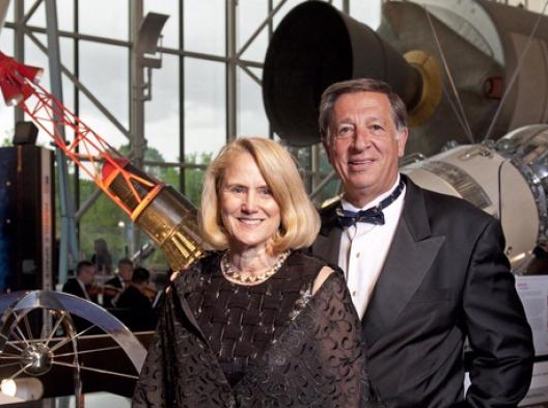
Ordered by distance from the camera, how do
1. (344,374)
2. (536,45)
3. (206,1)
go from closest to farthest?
(344,374) < (536,45) < (206,1)

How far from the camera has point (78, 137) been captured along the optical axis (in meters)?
4.33

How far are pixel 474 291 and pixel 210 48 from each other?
12.0 meters

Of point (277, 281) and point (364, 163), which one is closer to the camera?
point (277, 281)

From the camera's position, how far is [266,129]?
14.3 meters

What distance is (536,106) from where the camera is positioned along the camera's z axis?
7.74 m

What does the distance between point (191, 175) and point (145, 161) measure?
853 millimetres

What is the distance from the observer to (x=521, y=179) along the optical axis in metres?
4.14

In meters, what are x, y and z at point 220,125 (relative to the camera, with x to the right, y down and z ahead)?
(-0.93, -1.37, 13.56)

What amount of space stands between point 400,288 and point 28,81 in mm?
3529

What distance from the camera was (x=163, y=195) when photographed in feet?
12.0

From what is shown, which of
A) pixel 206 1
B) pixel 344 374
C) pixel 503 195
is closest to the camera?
pixel 344 374

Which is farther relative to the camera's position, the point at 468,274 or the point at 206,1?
the point at 206,1

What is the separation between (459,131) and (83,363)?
4.94 meters

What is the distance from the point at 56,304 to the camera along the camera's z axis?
2088 mm

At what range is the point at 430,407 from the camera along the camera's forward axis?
1890 mm

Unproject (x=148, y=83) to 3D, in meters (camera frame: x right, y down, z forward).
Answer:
(-1.61, -1.54, 10.00)

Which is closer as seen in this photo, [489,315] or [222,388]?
[222,388]

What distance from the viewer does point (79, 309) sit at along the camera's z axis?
83.6 inches

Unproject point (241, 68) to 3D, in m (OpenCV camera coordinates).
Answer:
(-0.57, -2.38, 13.67)

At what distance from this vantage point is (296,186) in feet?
5.56

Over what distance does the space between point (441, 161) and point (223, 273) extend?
104 inches

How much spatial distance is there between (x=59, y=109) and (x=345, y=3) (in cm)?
1078
